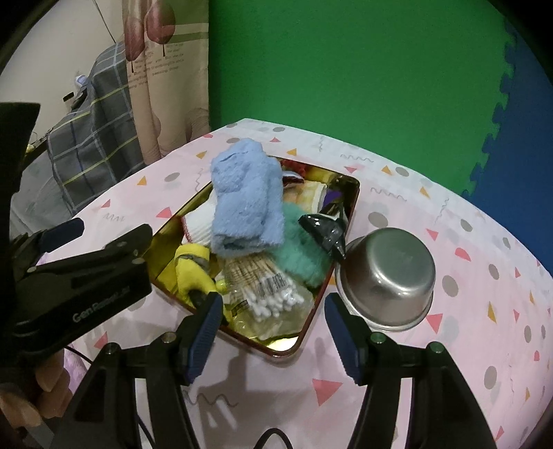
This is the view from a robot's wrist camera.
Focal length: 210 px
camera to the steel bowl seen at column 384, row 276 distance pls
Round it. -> 17 cm
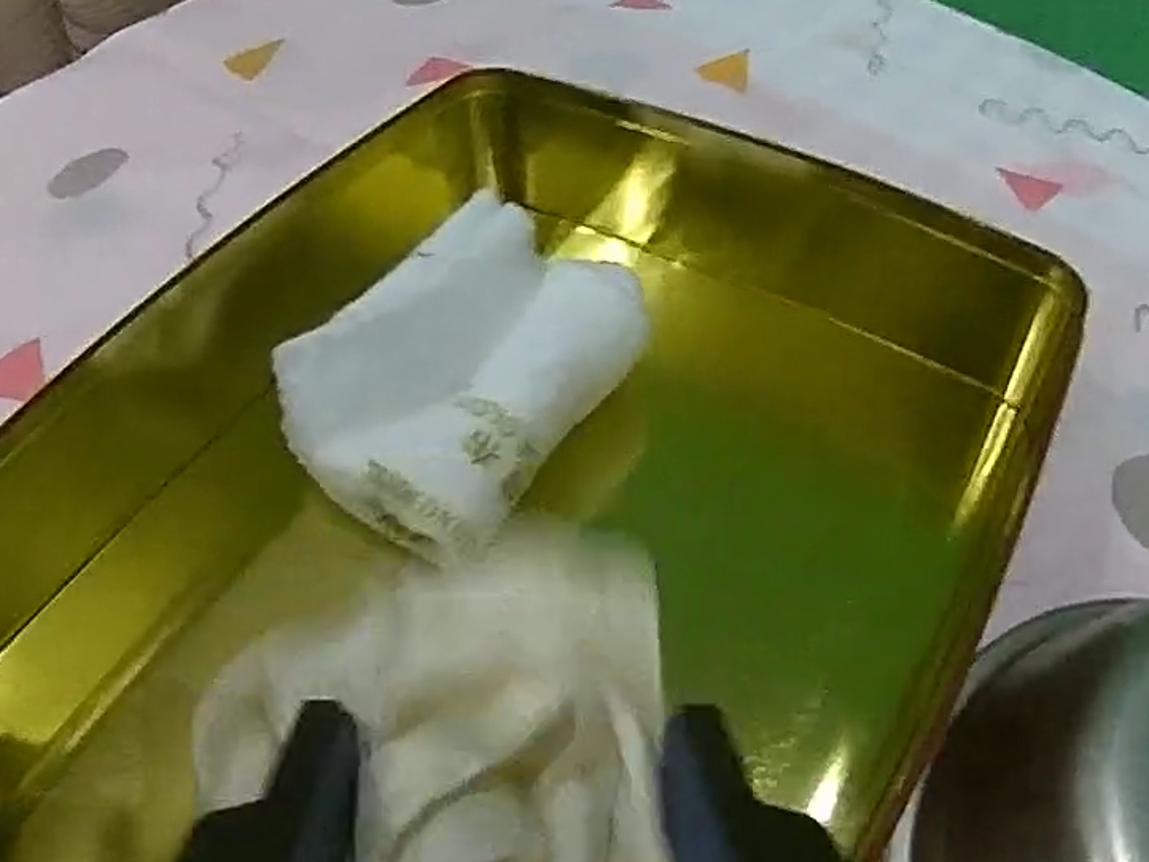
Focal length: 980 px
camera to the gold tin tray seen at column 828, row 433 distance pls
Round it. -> 22 cm
